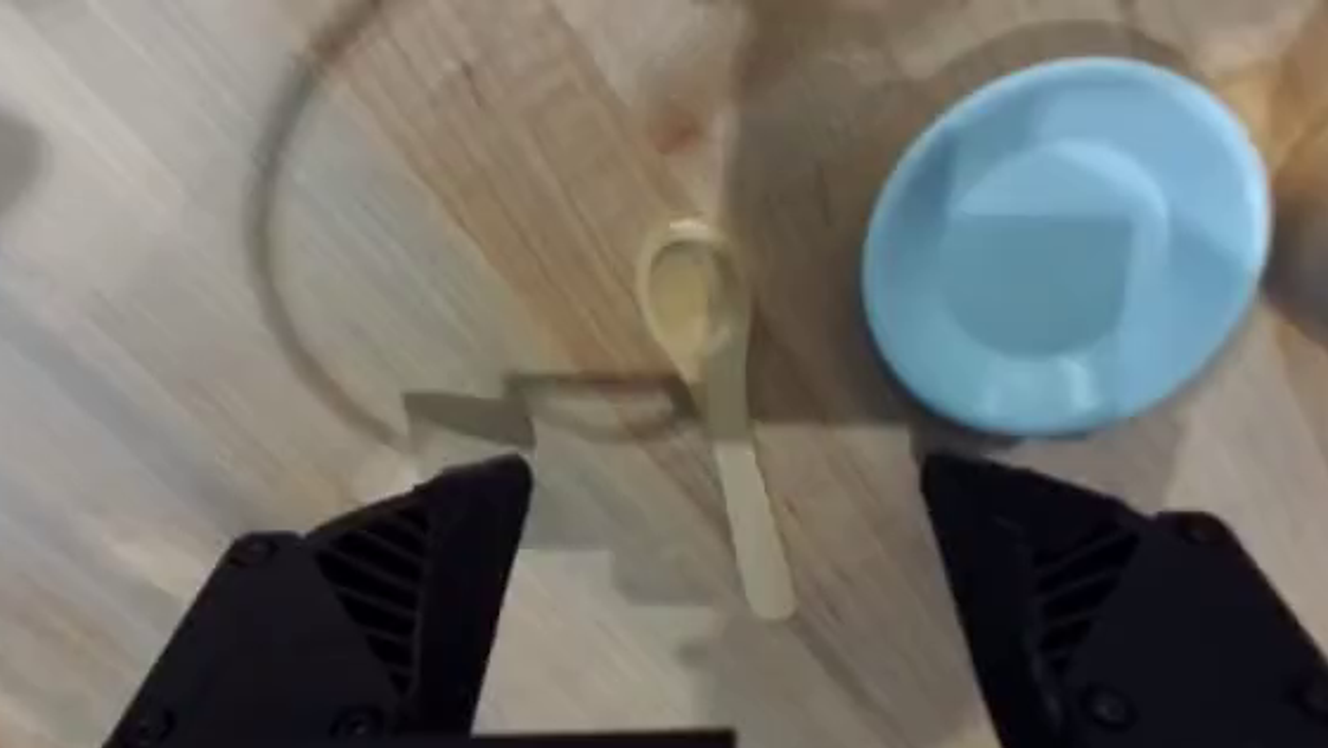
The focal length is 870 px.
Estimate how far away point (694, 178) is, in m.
0.182
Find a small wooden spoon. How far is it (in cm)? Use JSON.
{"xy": [694, 299], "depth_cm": 19.5}
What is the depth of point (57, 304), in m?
0.204
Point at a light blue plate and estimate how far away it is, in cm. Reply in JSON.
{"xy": [1068, 240], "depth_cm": 18.1}
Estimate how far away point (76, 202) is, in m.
0.191
